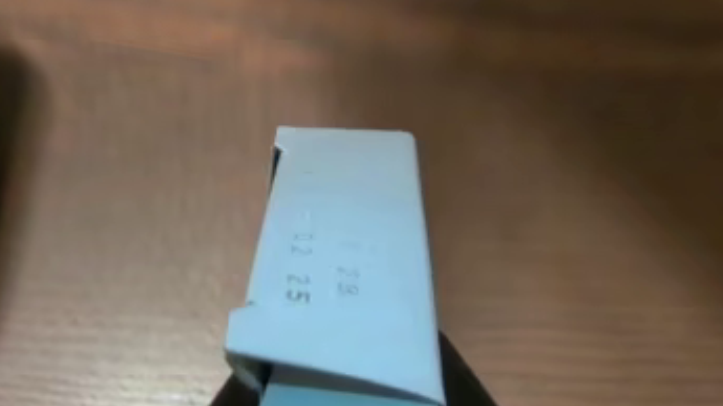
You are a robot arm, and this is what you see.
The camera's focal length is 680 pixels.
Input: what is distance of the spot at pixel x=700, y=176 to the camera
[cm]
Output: The camera is 23.7 cm from the spot at pixel x=700, y=176.
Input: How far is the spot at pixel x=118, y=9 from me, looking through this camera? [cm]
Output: It's 23.2 cm away.
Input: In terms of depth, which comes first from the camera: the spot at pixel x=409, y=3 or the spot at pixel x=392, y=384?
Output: The spot at pixel x=392, y=384 is closer to the camera.
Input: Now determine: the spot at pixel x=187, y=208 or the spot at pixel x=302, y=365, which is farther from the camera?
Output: Probably the spot at pixel x=187, y=208.
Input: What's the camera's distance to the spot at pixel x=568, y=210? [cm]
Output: Approximately 23.6 cm.
